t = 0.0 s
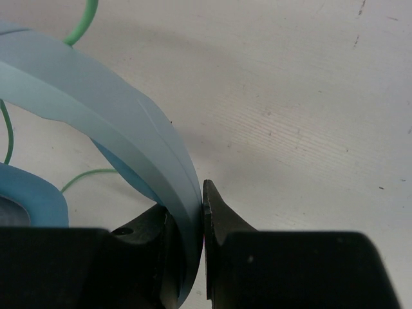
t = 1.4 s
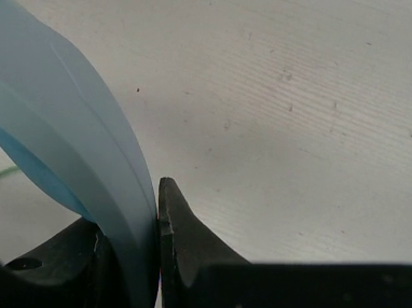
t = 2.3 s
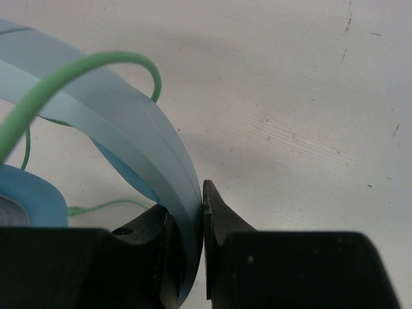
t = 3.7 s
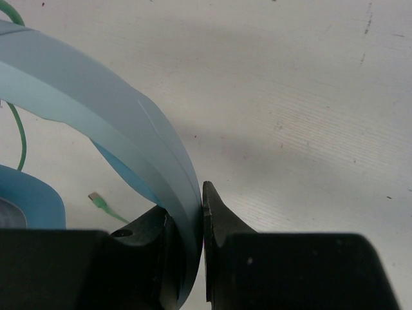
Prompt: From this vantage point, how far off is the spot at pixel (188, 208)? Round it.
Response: 9 centimetres

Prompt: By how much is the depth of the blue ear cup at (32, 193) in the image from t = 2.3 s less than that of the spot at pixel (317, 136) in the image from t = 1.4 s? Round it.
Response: 13 centimetres

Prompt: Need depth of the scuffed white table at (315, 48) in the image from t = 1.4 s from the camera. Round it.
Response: 31 centimetres

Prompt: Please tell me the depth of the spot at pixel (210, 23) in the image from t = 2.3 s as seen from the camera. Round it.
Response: 32 centimetres

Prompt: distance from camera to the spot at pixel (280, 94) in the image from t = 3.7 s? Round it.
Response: 31 centimetres

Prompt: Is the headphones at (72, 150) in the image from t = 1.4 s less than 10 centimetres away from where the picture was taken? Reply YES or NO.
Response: YES

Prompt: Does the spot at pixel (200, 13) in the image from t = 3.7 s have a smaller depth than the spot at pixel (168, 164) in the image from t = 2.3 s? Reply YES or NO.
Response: NO

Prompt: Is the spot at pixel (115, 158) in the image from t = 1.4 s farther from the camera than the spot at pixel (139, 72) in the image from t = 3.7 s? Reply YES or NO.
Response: NO

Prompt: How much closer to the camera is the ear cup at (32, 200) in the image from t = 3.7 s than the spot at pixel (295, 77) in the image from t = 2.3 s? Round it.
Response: 13 centimetres

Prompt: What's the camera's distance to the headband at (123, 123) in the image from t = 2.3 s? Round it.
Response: 7 centimetres

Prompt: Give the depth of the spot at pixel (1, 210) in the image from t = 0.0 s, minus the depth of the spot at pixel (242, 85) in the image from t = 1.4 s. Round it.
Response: -16 centimetres

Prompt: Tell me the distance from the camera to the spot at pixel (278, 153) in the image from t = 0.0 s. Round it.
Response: 28 centimetres

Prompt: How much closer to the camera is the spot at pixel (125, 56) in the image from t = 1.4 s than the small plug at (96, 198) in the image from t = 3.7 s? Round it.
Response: 9 centimetres

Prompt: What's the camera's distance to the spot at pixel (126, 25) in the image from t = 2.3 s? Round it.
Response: 35 centimetres

